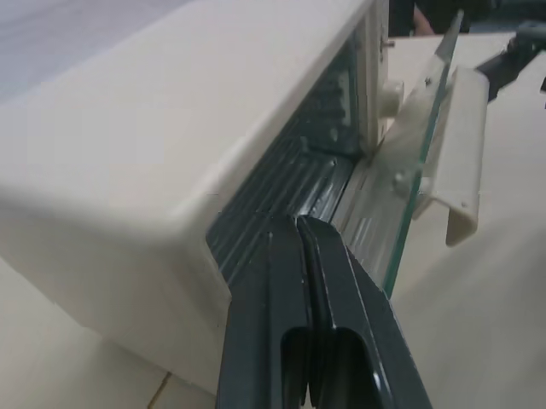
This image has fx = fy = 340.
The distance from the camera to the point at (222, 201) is 3.4 inches.
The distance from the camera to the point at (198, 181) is 3.4 inches.
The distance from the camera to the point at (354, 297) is 2.5 inches.
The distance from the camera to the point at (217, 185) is 3.4 inches.
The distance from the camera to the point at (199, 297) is 3.7 inches.
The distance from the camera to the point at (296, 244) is 2.8 inches.
